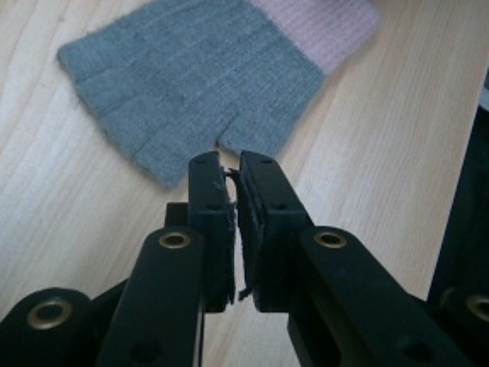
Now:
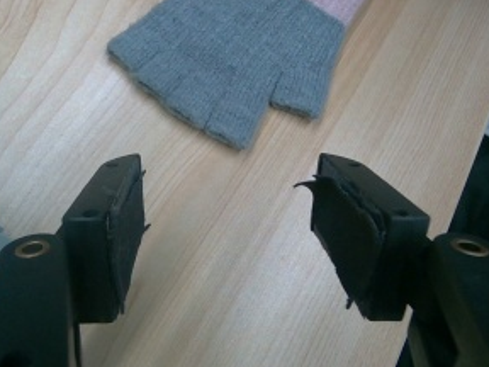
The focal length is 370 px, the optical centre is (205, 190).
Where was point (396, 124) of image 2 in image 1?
[378, 134]
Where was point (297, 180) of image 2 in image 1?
hidden
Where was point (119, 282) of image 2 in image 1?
on the gripper
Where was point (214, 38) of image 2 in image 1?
[173, 66]
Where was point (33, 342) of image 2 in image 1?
on the gripper
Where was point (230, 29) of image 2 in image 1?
[188, 54]
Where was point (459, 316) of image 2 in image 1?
on the gripper
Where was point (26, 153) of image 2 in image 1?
out of view
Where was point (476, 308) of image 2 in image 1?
on the gripper
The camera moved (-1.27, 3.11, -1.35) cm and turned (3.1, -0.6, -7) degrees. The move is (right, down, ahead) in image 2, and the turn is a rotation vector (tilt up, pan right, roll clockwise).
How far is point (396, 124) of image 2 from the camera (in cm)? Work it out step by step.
In image 1: (378, 134)
Lens distortion: small
Corrected for the turn = (378, 134) rotated by (-3.1, 0.6, 7) degrees = (386, 176)
Parallax in y = 176 - 124 = 52 px
Pixels from centre = 176 - 190 = -14 px
Depth = (focal length · move down - pixels from centre · move ahead) / parallax = (370 · 3.11 - (-14) · (-1.35)) / 52 = (1150.7 - 18.9) / 52 = 1131.8 / 52 = 21.8 cm
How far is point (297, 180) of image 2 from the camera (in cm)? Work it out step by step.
In image 1: hidden, so can't triangulate
Estimated depth ≈ 19.7 cm
